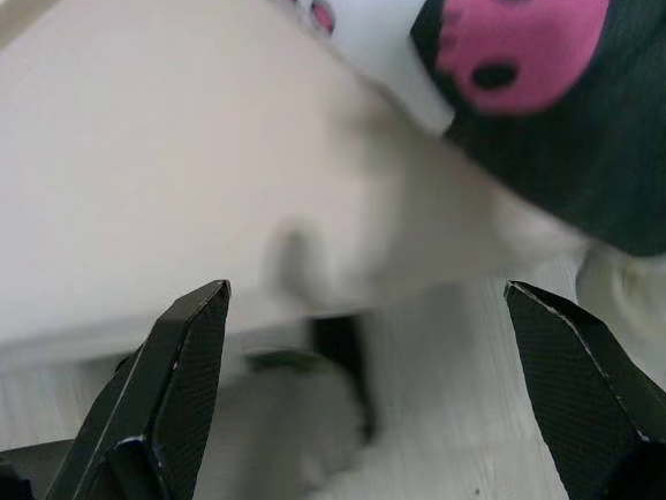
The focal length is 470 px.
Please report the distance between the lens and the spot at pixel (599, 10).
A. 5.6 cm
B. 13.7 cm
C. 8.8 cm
C
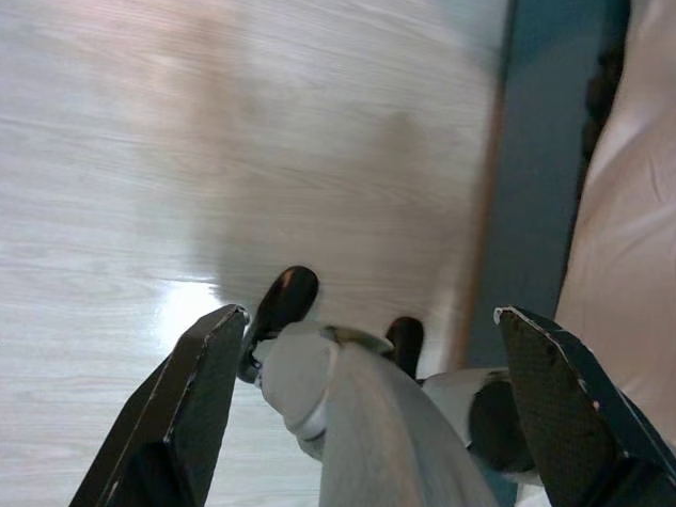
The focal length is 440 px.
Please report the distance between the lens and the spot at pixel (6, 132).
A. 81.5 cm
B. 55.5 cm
B
